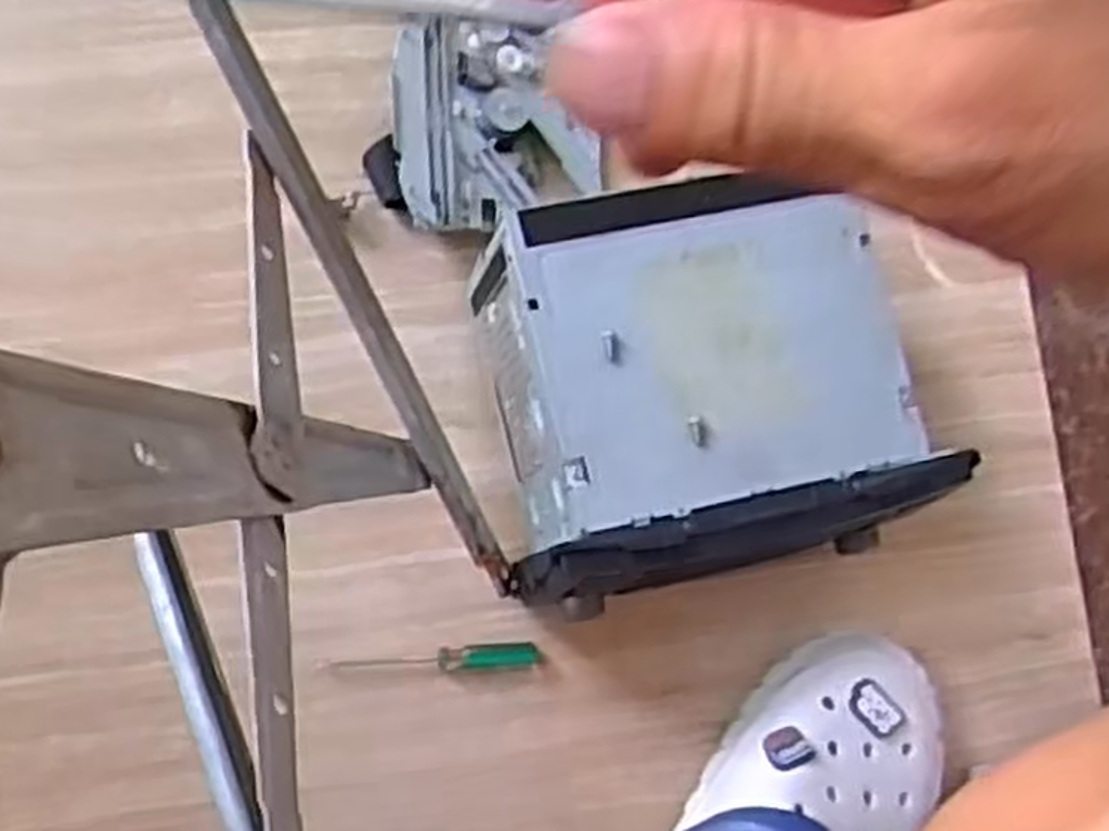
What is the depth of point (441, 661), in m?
0.63
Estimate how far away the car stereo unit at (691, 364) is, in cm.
59.9
